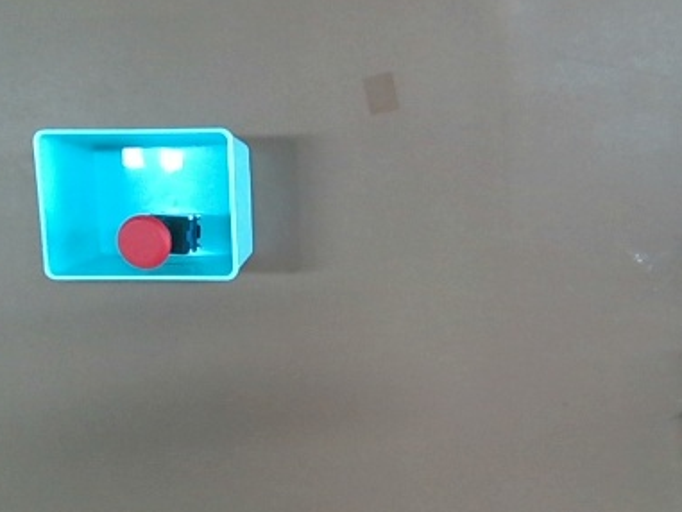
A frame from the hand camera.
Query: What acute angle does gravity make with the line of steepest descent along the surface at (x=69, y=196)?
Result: 8 deg
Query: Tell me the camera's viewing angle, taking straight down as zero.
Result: 11 deg
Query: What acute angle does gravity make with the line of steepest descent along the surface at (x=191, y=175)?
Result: 90 deg
